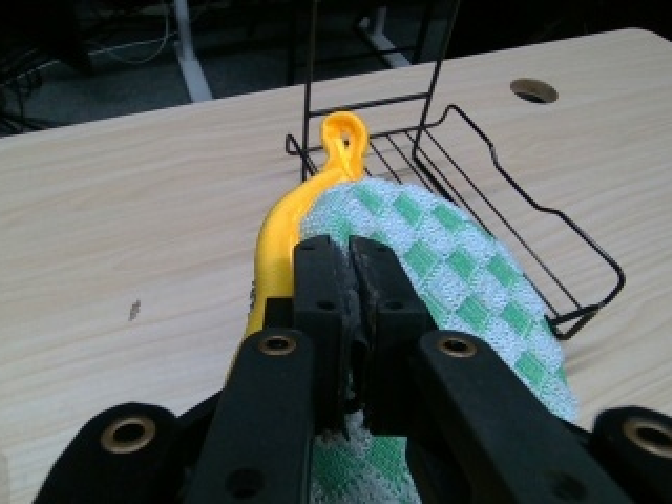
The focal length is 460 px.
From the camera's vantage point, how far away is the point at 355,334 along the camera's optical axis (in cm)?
8.6

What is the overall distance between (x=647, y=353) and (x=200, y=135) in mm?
383

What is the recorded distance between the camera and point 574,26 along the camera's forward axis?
1130mm

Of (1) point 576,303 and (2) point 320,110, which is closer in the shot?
(1) point 576,303

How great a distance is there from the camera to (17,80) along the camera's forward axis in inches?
60.21

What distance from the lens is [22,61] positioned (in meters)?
1.58

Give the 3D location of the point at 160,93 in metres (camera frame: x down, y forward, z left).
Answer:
(-0.561, 1.564, 0.622)

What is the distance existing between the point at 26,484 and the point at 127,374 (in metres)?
0.07

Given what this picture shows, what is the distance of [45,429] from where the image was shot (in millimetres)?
238

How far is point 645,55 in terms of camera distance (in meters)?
0.59

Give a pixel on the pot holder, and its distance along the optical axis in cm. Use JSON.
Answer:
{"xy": [442, 261], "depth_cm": 13.7}

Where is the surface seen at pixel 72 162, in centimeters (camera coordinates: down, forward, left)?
(-7.6, 37.2, 22.6)

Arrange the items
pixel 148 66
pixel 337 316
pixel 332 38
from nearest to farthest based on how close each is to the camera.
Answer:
pixel 337 316
pixel 148 66
pixel 332 38

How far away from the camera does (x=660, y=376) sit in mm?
301

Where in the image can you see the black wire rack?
(528, 221)

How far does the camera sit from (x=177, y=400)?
256mm

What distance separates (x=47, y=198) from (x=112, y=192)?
0.05 m

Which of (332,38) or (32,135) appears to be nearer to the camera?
(32,135)

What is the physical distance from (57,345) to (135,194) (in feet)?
0.45
